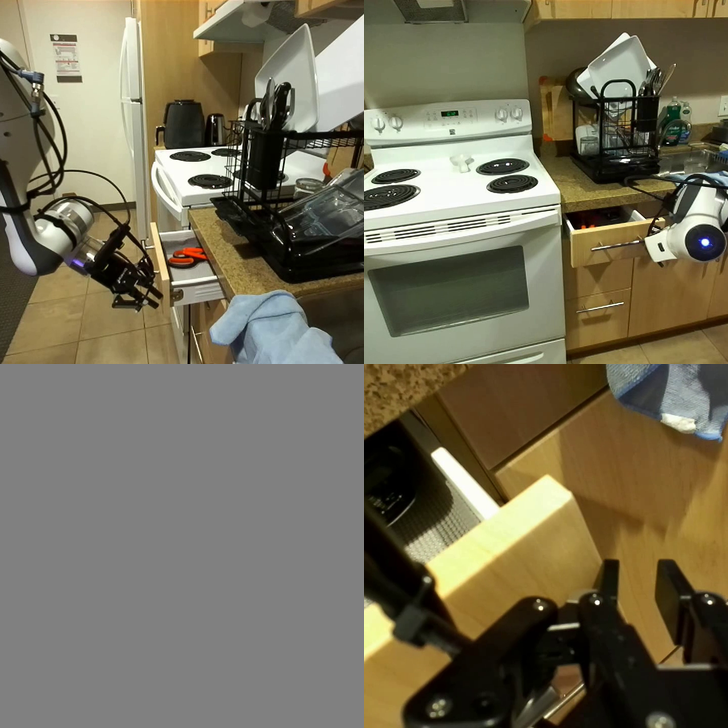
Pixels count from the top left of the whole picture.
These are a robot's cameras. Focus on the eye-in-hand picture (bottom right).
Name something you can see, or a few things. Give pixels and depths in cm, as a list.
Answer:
- drawer [516, 566]: 14.5 cm

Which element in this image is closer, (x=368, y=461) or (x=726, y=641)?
(x=726, y=641)

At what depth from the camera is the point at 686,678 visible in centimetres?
9.0

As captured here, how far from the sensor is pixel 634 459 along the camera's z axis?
1.291 ft

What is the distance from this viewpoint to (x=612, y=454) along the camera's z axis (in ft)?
1.213

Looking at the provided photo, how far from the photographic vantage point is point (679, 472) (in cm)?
45.1

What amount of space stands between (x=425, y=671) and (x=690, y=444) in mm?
396

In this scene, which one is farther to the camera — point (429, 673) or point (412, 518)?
point (412, 518)

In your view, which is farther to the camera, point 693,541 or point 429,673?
point 693,541

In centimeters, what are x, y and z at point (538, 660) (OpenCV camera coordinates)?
(-0.2, 3.6, 11.7)

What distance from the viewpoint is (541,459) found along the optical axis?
1.069 ft

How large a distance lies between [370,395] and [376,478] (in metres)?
0.135

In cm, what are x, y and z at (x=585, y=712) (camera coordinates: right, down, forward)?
(0.9, 3.7, 8.2)

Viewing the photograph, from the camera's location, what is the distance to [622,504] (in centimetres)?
42.4

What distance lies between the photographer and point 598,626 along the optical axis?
0.107 meters

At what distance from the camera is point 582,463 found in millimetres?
355

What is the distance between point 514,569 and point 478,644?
46 millimetres

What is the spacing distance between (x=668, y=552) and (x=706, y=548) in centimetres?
11.0
